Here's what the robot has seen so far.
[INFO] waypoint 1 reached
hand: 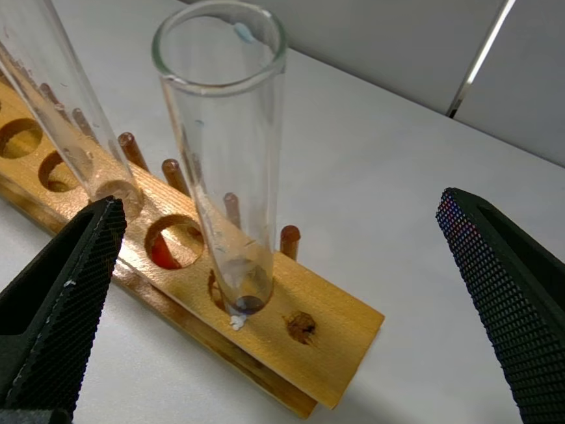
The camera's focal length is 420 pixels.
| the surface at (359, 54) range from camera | 0.31 meters |
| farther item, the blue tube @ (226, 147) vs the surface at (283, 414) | The surface at (283, 414) |
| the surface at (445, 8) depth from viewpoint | 0.25 meters |
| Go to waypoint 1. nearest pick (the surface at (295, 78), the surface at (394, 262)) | The surface at (394, 262) |
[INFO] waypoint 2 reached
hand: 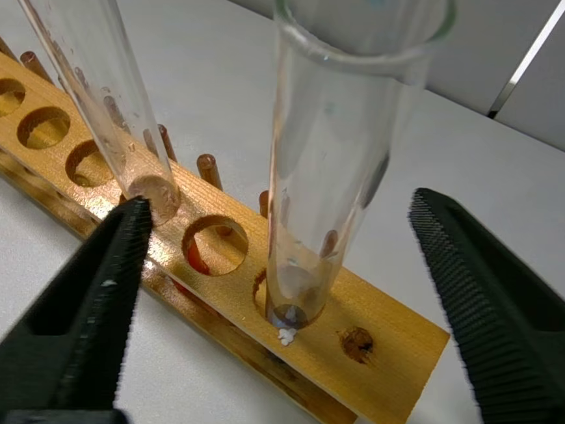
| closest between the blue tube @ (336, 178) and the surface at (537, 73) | The blue tube @ (336, 178) |
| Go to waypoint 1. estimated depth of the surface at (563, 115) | 0.26 meters |
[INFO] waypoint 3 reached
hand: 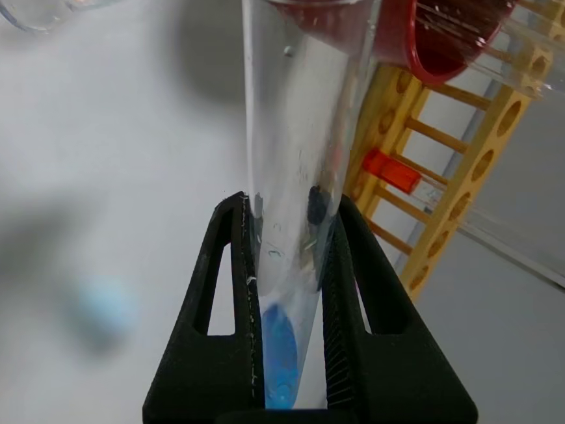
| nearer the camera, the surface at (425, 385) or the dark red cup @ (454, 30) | The surface at (425, 385) |
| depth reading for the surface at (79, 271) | 0.20 meters |
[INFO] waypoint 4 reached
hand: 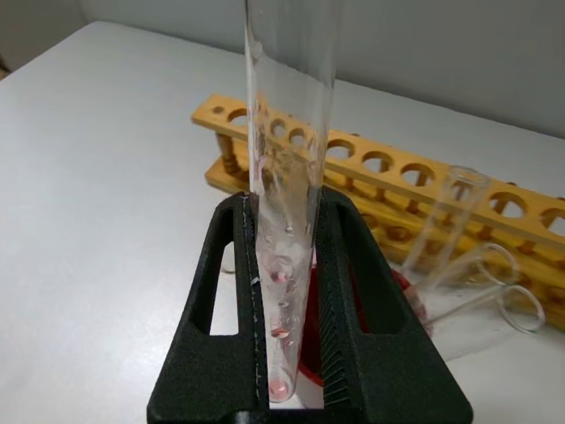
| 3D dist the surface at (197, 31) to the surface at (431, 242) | 0.44 meters |
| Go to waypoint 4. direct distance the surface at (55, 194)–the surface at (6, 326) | 0.15 meters |
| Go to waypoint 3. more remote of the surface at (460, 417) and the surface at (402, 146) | The surface at (402, 146) |
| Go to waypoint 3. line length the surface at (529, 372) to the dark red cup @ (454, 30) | 0.42 meters |
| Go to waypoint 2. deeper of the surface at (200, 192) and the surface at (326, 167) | The surface at (200, 192) |
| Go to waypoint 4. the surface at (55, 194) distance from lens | 0.42 meters |
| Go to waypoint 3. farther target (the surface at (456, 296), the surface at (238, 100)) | The surface at (456, 296) |
